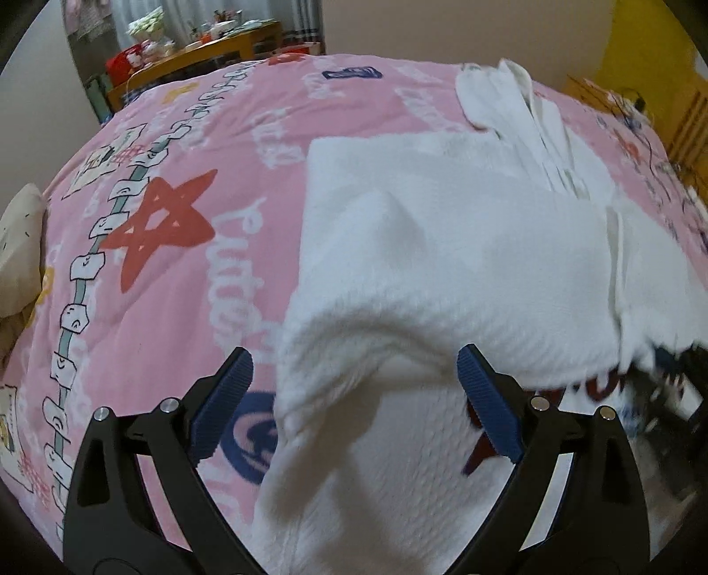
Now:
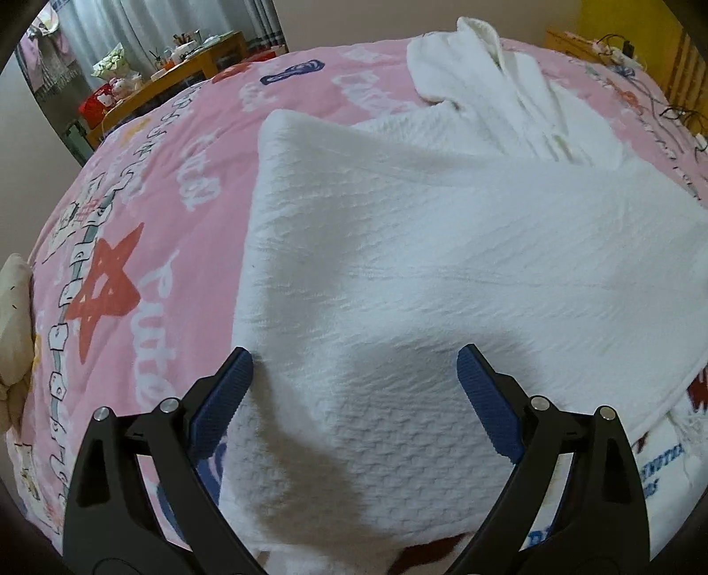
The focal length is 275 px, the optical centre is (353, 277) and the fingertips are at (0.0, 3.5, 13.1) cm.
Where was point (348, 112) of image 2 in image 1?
[410, 121]
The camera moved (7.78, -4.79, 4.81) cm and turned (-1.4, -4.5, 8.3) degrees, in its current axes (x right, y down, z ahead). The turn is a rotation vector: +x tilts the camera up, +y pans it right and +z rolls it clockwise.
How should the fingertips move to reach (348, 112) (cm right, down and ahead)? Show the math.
In image 1: (410, 121)
Lens distortion: too large to triangulate
Depth by eye ≈ 26.1 cm
Right of the camera ≈ -0.5 cm
Down from the camera ≈ -17.9 cm
Offset = (right, down, depth) − fingertips = (-0.5, -17.9, 26.1) − (0.0, 3.5, 13.1) = (-0.5, -21.4, 13.0) cm
Would closing now pinch that exact spot? no
